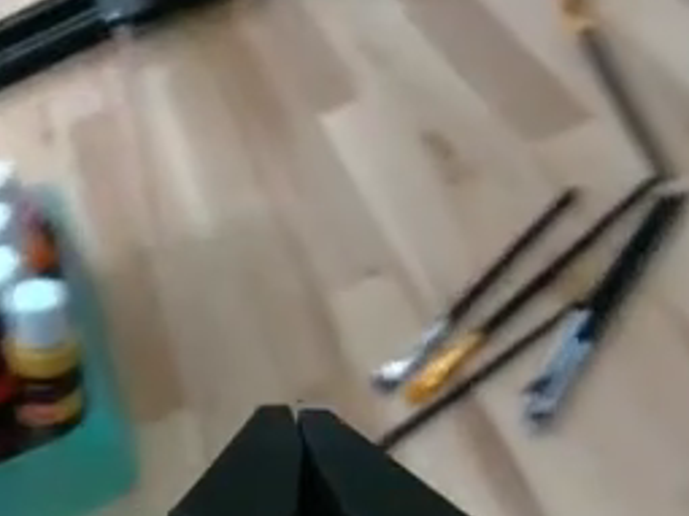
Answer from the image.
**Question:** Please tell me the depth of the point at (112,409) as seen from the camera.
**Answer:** 0.394 m

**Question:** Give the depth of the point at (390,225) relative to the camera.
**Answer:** 0.496 m

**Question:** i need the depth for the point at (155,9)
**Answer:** 0.689 m

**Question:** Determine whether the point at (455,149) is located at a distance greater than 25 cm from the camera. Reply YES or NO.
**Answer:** YES

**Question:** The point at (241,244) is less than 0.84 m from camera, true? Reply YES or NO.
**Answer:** YES

